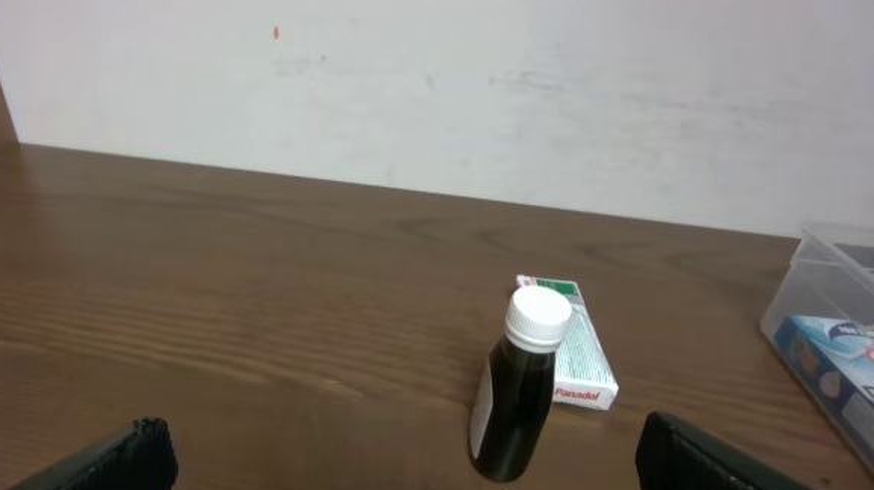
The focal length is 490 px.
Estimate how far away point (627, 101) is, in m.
0.534
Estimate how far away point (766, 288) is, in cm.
49.1
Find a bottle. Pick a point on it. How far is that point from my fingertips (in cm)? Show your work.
Where the fingertips would meet: pixel (390, 439), depth ≈ 9.5 cm
Bottle: pixel (513, 401), depth ≈ 24.7 cm
Ahead = object depth − fingertip depth = 24.7 − 9.5 = 15.2 cm
Right of the fingertips ≈ 6.1 cm
Down from the fingertips ≈ 3.5 cm
Total distance = √(ahead² + right² + down²) = √(15.2² + 6.1² + 3.5²) = 16.7 cm
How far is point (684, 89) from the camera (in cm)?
52.0
